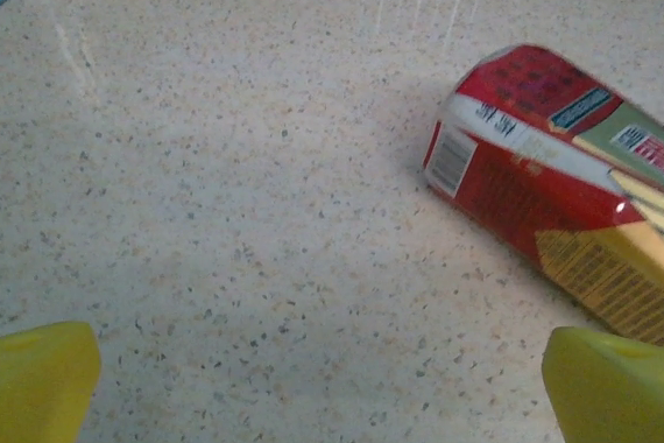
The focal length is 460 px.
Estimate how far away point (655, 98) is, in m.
0.281
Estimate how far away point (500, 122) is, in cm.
16.8
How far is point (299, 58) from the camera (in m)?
0.292
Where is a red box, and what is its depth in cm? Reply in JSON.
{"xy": [558, 195], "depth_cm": 15.7}
